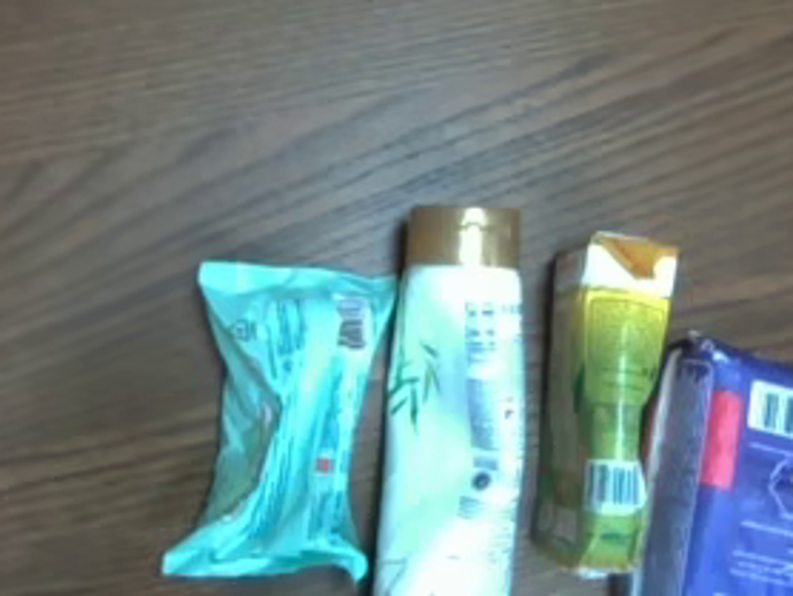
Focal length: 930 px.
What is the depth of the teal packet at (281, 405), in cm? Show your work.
Physical size: about 12.1 cm
Edges: (264, 573), (296, 269)
Size in pixels = sqrt((296 - 264)^2 + (573 - 269)^2) = 306 px
Depth = focal length * physical size / size in pixels = 930 * 12.1 / 306 = 36.8 cm
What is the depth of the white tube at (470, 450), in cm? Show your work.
Physical size: about 5.6 cm
Edges: (386, 444), (523, 454)
Size in pixels = sqrt((523 - 386)^2 + (454 - 444)^2) = 137 px
Depth = focal length * physical size / size in pixels = 930 * 5.6 / 137 = 38.0 cm
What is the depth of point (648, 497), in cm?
37.7
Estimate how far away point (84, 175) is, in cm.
41.1
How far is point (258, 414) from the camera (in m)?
0.386
